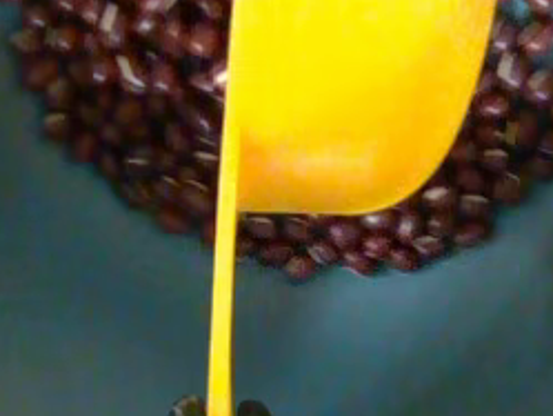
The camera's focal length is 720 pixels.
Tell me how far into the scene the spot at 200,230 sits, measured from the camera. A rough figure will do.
16 centimeters.
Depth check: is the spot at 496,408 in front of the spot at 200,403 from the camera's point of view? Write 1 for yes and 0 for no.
0
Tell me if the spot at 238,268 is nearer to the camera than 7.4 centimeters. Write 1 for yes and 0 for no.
0
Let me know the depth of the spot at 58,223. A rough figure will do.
14 centimeters.
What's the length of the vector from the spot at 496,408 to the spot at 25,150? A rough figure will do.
10 centimeters.
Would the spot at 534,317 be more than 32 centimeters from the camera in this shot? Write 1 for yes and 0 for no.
0
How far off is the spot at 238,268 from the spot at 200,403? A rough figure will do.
7 centimeters.
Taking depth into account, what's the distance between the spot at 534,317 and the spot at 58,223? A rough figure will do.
9 centimeters.
